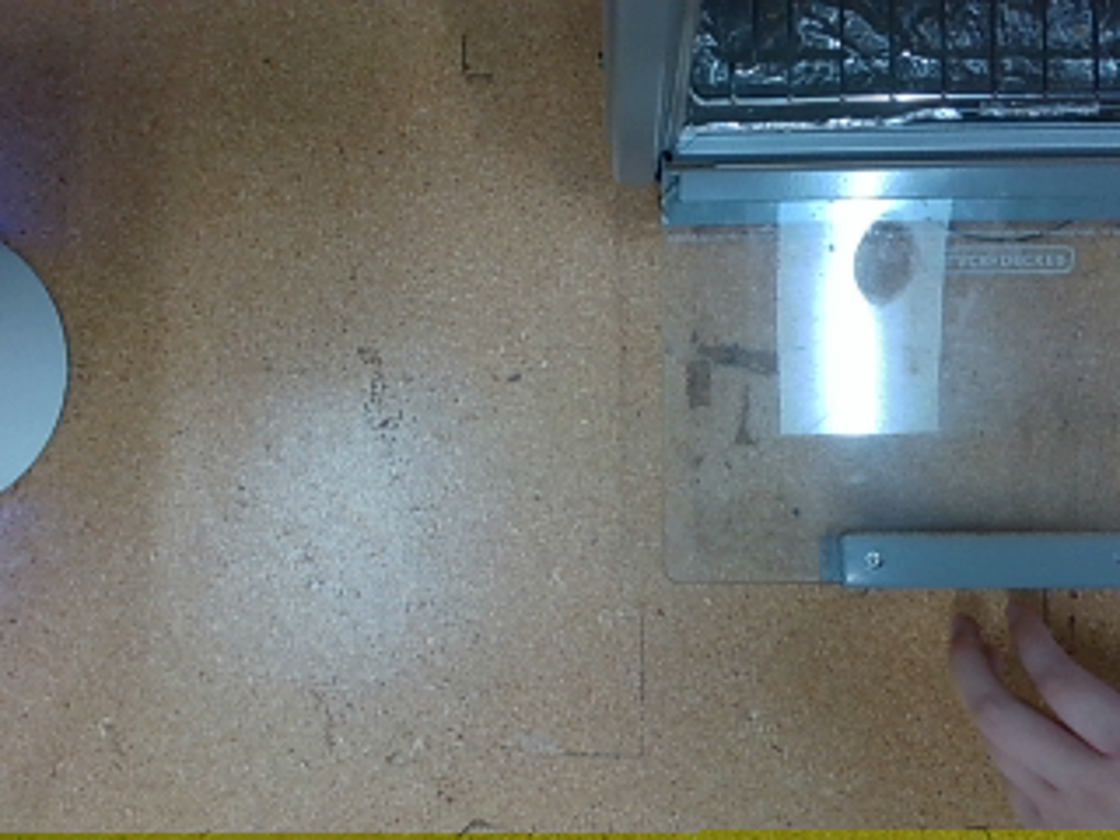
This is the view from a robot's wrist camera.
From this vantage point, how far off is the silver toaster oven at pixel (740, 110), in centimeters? 43.2
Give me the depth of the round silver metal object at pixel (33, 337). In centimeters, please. 51.8
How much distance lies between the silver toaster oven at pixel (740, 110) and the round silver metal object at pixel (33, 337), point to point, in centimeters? 34.8
